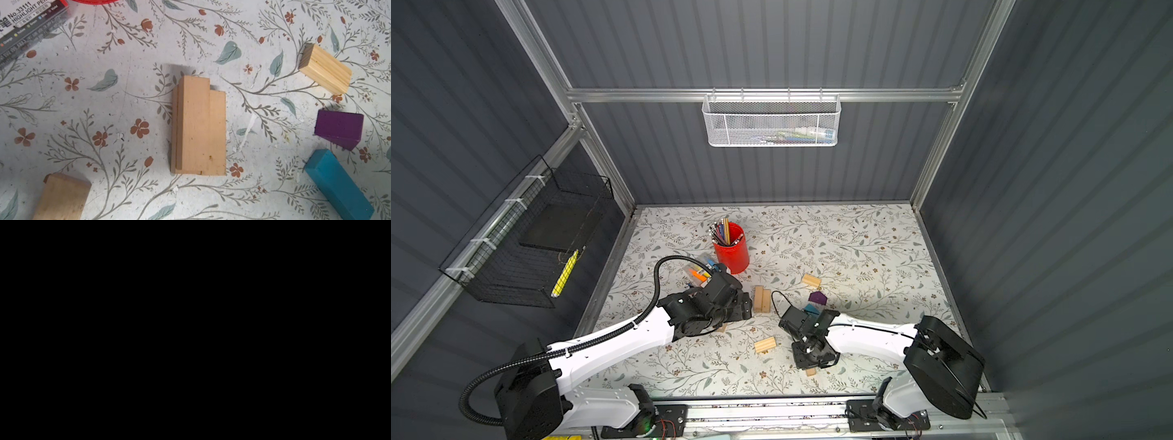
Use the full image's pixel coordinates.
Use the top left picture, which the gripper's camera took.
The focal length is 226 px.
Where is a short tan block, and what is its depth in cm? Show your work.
Pixel: (324, 68)
Edge pixels: (302, 53), (348, 86)
Span in pixels = √((348 − 302)² + (86 − 53)²) = 57 px
True span ≈ 6.5 cm
Distance = focal length × true span ÷ span in pixels = 226 × 6.5 ÷ 57 = 25.8 cm
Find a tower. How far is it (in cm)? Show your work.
Pixel: (199, 125)
Edge pixels: (197, 175), (200, 77)
Span in pixels = √((200 − 197)² + (175 − 77)²) = 98 px
True span ≈ 7.8 cm
Distance = focal length × true span ÷ span in pixels = 226 × 7.8 ÷ 98 = 18.0 cm
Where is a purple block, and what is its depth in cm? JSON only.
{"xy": [339, 129], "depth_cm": 24.9}
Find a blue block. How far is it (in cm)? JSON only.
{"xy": [339, 188], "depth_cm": 24.4}
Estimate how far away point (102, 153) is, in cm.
19.6
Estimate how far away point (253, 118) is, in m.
0.240
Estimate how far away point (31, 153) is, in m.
0.181
